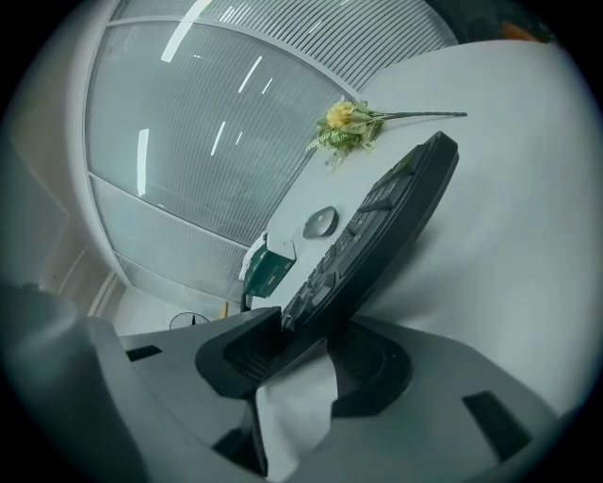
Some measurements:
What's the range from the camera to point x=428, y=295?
Around 91 millimeters.
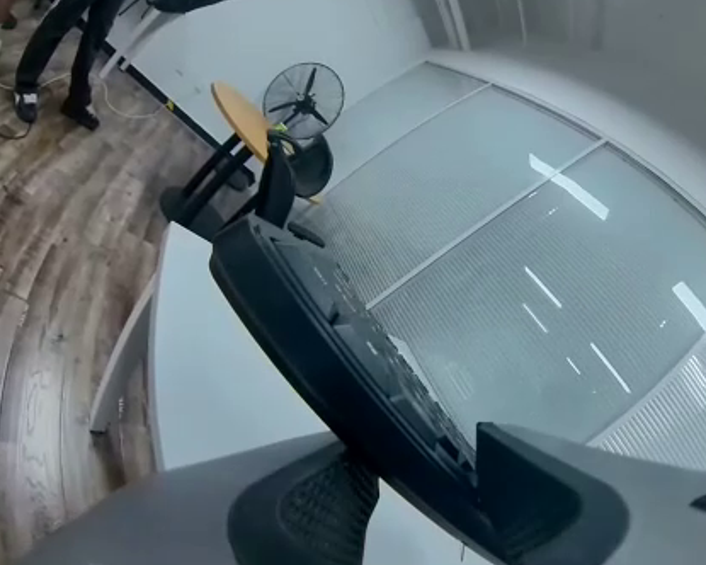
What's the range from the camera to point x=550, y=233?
Around 938 millimeters.
